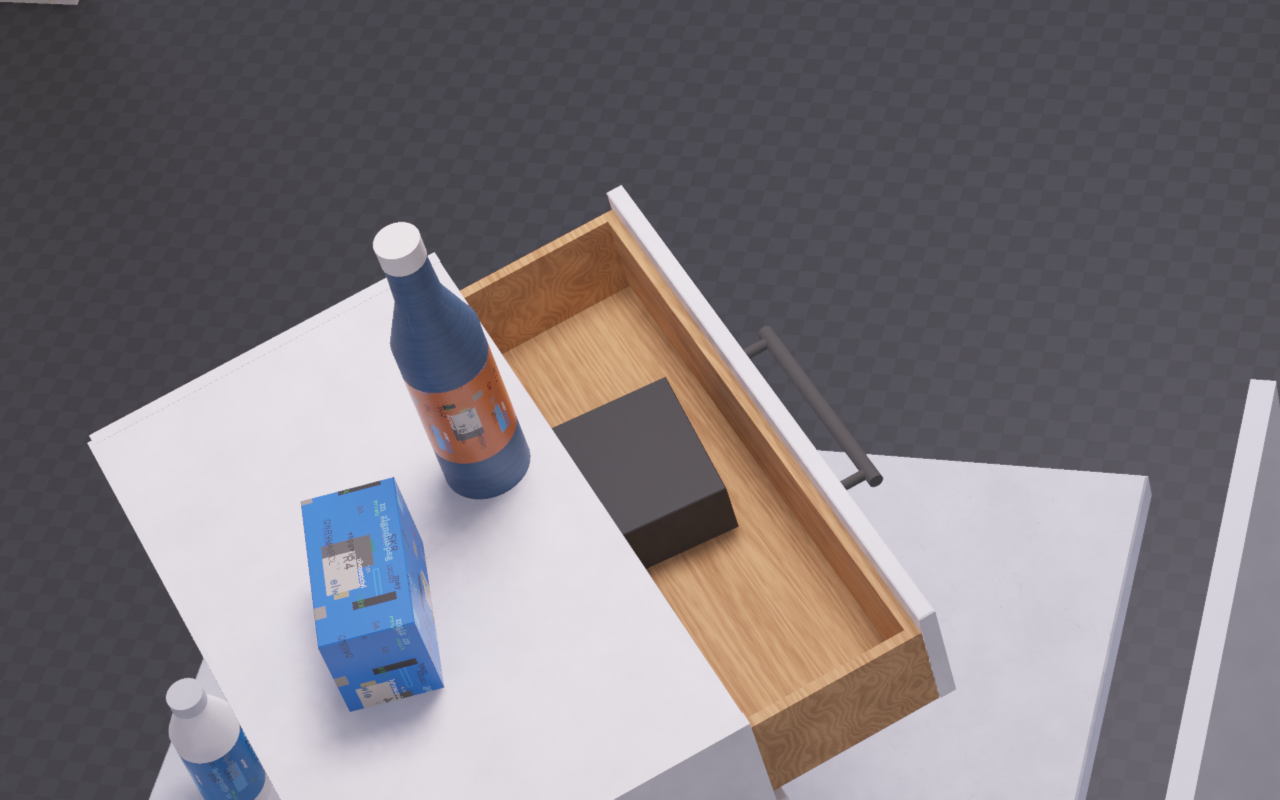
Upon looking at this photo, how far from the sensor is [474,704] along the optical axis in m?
2.359

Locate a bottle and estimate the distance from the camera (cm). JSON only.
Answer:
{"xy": [450, 373], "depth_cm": 236.2}

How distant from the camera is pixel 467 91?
4657 millimetres

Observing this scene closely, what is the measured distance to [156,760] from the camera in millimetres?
4108

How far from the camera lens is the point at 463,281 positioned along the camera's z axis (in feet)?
14.621

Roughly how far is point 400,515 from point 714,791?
26.9 cm

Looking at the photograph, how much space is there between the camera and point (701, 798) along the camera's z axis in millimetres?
2332

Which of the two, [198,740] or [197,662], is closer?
[198,740]

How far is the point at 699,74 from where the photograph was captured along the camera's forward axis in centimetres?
458.7

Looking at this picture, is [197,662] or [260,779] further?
[197,662]

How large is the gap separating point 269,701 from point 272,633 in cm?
5.4

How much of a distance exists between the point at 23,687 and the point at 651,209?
94.2 centimetres

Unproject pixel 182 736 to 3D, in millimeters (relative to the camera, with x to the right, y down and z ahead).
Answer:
(-362, 266, 2921)

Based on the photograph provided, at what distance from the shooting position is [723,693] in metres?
2.322

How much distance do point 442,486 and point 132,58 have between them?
2464 millimetres

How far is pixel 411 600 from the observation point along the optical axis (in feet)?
7.636

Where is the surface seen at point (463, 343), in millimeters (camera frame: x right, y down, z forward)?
(-112, -36, 2356)

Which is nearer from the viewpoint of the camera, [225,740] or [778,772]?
[778,772]
